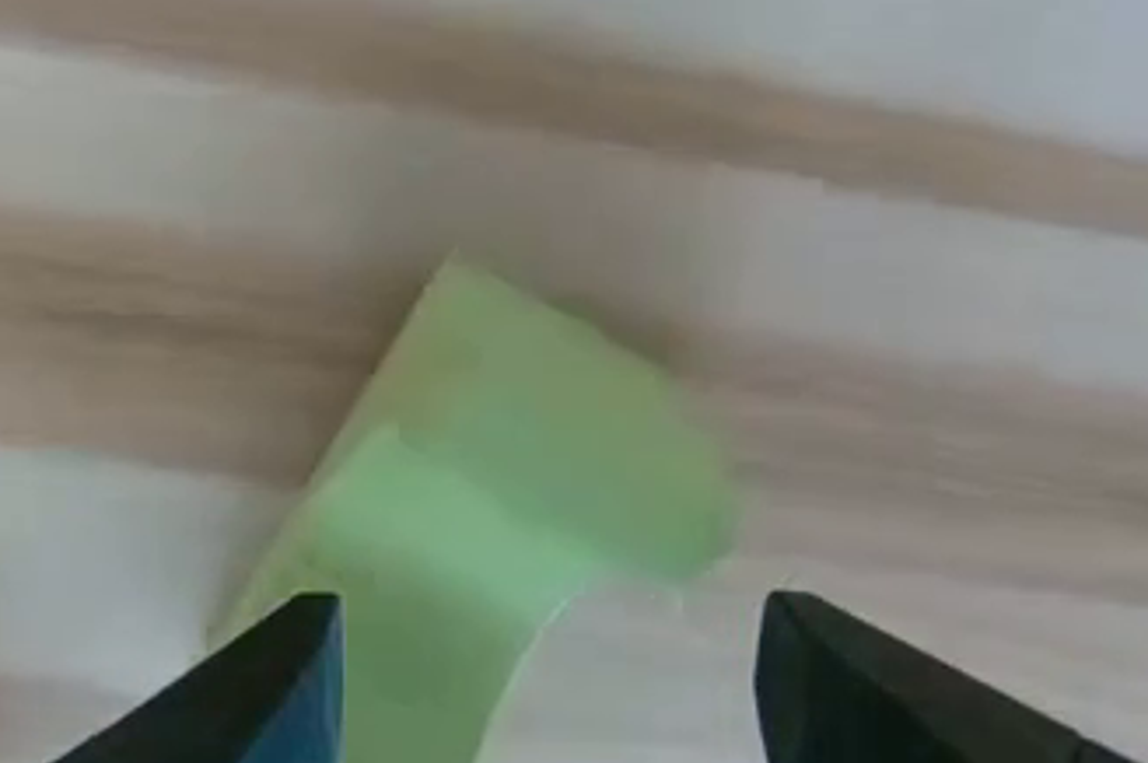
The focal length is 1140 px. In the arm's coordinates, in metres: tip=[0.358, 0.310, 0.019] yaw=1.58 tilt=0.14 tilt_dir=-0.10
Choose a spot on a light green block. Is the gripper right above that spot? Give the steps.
Light green block: pixel (484, 565)
Spot straight below the gripper: (548, 543)
Gap right in the image ≈ -0.007 m
Gap up in the image ≈ -0.003 m
Image right, in the arm's axes = (cos(yaw), sin(yaw)) = (cos(1.58), sin(1.58)) = (-0.009, 1.000)
Image up, in the arm's axes = (-sin(yaw), cos(yaw)) = (-1.000, -0.009)
Move = gap right · image right + gap up · image up = -0.007 · (-0.009, 1.000) + (-0.003) · (-1.000, -0.009) = (0.003, -0.007) m
New position = tip + move = (0.358, 0.310) + (0.003, -0.007) = (0.361, 0.303) m
Length of the move = √(0.003² + (-0.007)²) = 0.008 m
Lined up (within 0.02 m)? 0.008 < 0.02, so yes
